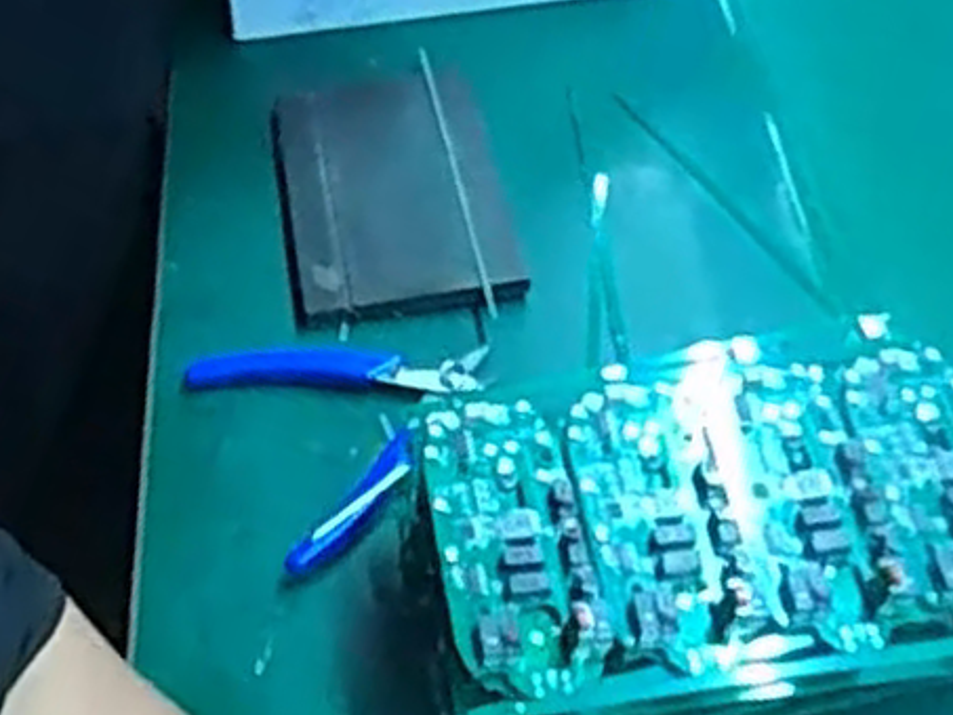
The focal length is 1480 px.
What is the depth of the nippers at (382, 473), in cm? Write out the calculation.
Opposite edges: (181, 383), (480, 385)
Physical size ≈ 12.0 cm
Size in pixels = √((480 − 181)² + (385 − 383)²) = 299 px
Distance from the camera = focal length × physical size / size in pixels = 1480 × 12.0 / 299 = 59.4 cm
